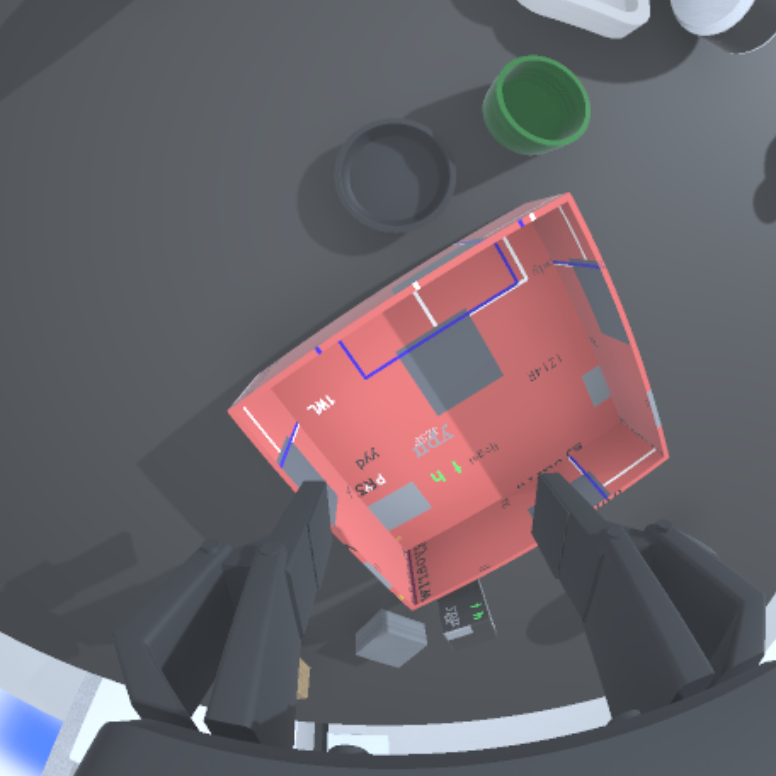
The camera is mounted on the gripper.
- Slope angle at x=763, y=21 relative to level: 57 degrees
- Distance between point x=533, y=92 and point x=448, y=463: 205 millimetres
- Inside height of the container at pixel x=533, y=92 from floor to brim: 25 millimetres
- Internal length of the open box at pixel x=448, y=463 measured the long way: 155 millimetres
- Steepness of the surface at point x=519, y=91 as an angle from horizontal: 1 degree
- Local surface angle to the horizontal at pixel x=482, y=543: 90 degrees
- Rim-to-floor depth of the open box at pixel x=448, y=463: 47 millimetres
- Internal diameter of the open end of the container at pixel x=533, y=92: 41 millimetres
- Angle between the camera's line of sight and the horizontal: 71 degrees
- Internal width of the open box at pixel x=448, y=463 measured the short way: 137 millimetres
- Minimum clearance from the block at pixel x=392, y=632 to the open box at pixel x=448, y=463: 58 millimetres
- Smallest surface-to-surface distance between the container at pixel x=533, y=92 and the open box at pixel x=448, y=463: 25 millimetres
